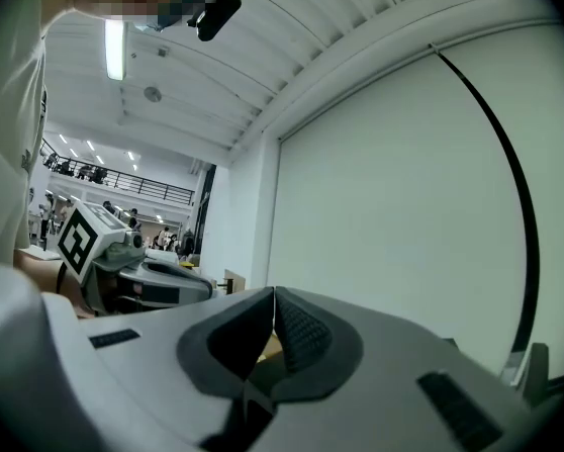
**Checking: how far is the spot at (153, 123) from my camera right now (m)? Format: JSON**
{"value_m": 1.563}

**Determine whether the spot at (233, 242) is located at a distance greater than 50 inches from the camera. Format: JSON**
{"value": true}

